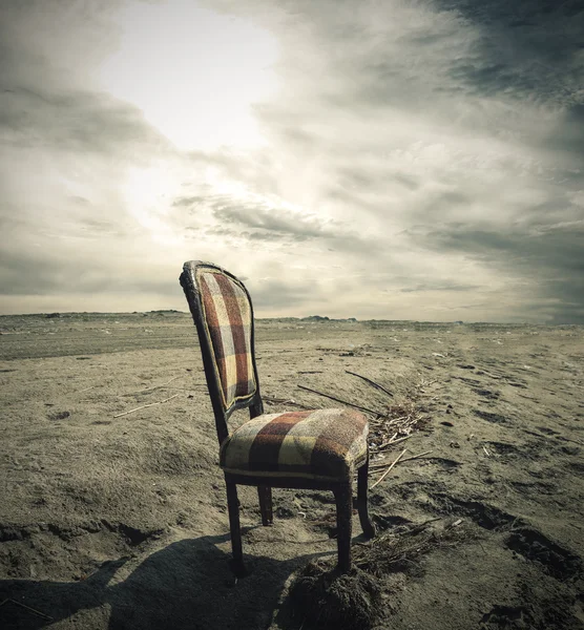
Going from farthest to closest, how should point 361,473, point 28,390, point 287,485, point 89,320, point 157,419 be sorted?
point 89,320 → point 28,390 → point 157,419 → point 361,473 → point 287,485

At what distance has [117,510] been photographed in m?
2.31

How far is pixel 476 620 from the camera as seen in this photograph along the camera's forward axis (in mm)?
1636

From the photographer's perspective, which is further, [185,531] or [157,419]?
[157,419]

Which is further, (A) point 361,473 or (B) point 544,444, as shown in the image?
(B) point 544,444

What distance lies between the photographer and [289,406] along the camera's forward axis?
4188mm

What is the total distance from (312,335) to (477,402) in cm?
1194

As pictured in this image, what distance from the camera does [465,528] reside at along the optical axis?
2.32m

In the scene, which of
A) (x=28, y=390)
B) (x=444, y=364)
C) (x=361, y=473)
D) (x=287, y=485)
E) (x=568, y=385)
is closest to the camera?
(x=287, y=485)

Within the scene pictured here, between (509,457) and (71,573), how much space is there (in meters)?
3.27

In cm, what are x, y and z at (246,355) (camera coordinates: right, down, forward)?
(-29, 25, 243)

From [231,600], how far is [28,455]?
6.06 feet

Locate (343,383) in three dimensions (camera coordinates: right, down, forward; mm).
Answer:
(686, 907, 5113)

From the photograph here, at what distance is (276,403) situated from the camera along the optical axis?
167 inches

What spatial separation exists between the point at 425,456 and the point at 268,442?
215 cm

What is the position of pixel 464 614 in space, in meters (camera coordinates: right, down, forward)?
(0.74, 1.29, 1.67)

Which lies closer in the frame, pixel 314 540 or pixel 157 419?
pixel 314 540

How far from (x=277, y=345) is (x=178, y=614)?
956cm

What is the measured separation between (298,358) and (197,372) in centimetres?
222

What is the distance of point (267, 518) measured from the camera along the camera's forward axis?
8.07ft

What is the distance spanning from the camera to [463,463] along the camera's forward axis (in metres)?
3.20

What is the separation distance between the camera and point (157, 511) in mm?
2396

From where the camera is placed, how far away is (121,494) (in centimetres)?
245
